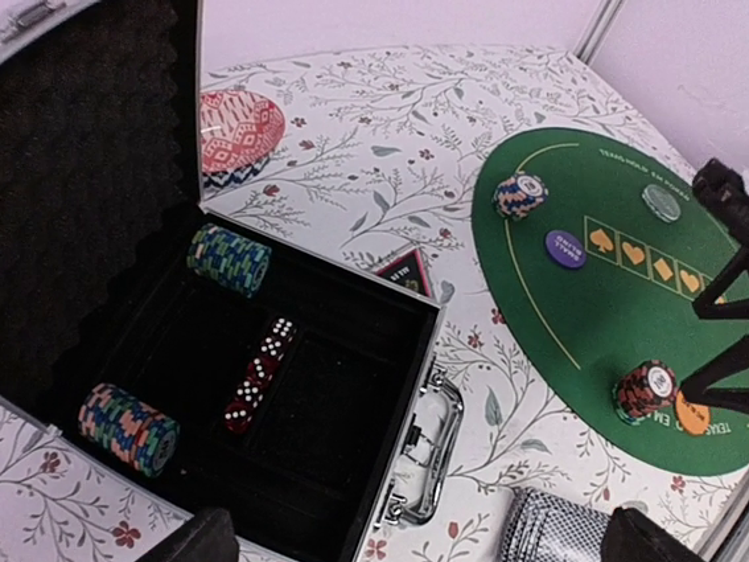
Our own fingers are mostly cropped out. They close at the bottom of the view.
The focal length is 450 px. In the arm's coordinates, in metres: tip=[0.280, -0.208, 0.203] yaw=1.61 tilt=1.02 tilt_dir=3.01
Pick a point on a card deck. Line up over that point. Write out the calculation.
Card deck: at (562, 549)
Going straight down, the gripper lands at: (343, 549)
Error right in the picture ≈ 0.145 m
Error up in the picture ≈ -0.003 m
Picture right, in the arm's axes = (cos(yaw), sin(yaw)) = (cos(1.61), sin(1.61)) = (-0.039, 0.999)
Picture up, in the arm's axes = (-sin(yaw), cos(yaw)) = (-0.999, -0.039)
Move = error right · picture right + error up · picture up = 0.145 · (-0.039, 0.999) + (-0.003) · (-0.999, -0.039) = (-0.003, 0.145) m
New position = tip + move = (0.280, -0.208) + (-0.003, 0.145) = (0.277, -0.063) m
Length of the move = √((-0.003)² + 0.145²) = 0.145 m
Lined up already (within 0.02 m)? 0.145 ≥ 0.02, so no
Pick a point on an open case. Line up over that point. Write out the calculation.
Open case: at (330, 529)
Going straight down, the gripper lands at: (343, 549)
Error right in the picture ≈ -0.007 m
Error up in the picture ≈ 0.012 m
Picture right, in the arm's axes = (cos(yaw), sin(yaw)) = (cos(1.61), sin(1.61)) = (-0.039, 0.999)
Picture up, in the arm's axes = (-sin(yaw), cos(yaw)) = (-0.999, -0.039)
Move = error right · picture right + error up · picture up = -0.007 · (-0.039, 0.999) + 0.012 · (-0.999, -0.039) = (-0.012, -0.007) m
New position = tip + move = (0.280, -0.208) + (-0.012, -0.007) = (0.268, -0.215) m
Length of the move = √((-0.012)² + (-0.007)²) = 0.014 m
Lined up already (within 0.02 m)? 0.014 < 0.02, so yes
